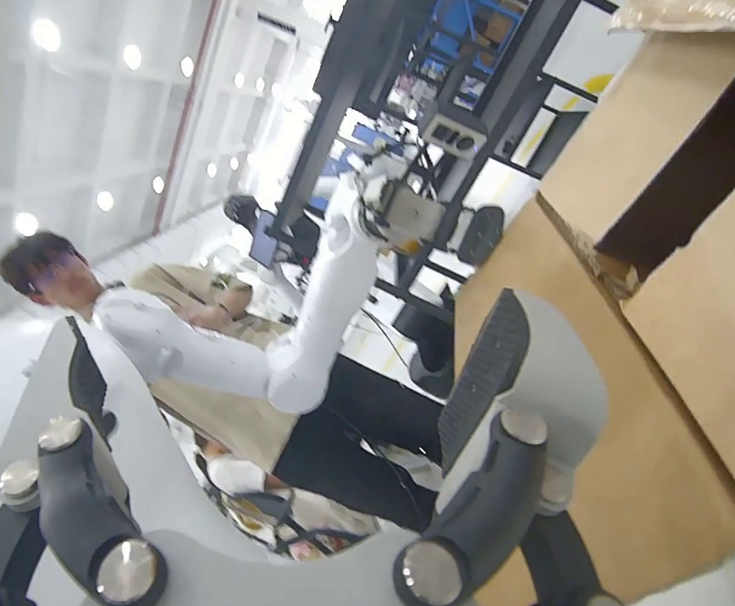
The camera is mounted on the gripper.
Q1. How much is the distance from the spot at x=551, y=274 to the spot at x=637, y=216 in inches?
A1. About 2.4 inches, straight-line.

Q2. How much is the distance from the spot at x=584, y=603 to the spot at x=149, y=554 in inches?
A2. About 2.9 inches, straight-line.

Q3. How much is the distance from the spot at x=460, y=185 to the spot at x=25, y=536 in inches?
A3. About 33.9 inches, straight-line.

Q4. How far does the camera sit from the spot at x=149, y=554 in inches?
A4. 2.3 inches.

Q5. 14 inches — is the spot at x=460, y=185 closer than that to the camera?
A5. No.

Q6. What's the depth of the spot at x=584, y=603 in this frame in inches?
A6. Looks like 3.0 inches.

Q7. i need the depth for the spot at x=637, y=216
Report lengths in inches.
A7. Somewhere near 9.5 inches.

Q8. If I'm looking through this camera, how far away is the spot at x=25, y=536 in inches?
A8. The spot at x=25, y=536 sits about 2.7 inches away.

